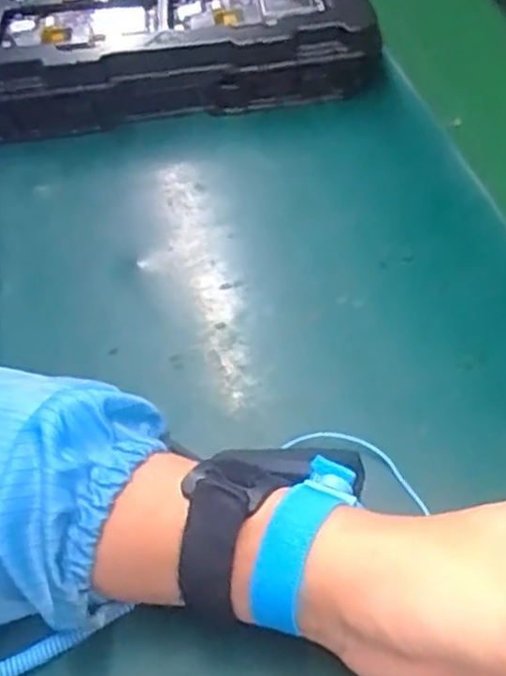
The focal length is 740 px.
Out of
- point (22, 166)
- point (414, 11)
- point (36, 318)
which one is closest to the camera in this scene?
point (36, 318)

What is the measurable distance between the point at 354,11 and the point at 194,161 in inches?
6.88

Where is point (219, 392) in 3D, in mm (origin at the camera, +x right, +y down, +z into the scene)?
(-19, 31, 426)

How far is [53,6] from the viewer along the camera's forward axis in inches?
25.39

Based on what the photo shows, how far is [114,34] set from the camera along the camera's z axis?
2.013 feet

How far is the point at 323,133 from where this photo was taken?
22.42 inches

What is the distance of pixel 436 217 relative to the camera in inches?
19.26

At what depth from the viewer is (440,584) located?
0.236 m

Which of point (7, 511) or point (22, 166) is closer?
point (7, 511)

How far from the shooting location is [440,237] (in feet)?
1.578

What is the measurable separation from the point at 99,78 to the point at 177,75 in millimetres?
59

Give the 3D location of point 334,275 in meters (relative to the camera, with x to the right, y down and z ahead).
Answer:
(0.053, -0.040, 0.474)

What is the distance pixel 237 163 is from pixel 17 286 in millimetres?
187

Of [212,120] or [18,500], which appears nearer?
[18,500]

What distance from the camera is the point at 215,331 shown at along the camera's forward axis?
458mm

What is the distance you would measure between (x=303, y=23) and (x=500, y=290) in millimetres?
276

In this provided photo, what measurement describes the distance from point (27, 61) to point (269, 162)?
20.6cm

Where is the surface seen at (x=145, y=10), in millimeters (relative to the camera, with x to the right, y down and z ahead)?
(-89, -274, 626)

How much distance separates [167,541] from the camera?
0.311 m

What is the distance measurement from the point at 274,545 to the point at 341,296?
8.34 inches

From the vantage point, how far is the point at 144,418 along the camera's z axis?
13.80 inches

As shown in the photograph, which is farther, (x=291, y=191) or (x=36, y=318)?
(x=291, y=191)

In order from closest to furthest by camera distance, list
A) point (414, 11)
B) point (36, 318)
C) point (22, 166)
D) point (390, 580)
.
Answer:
point (390, 580) < point (36, 318) < point (22, 166) < point (414, 11)
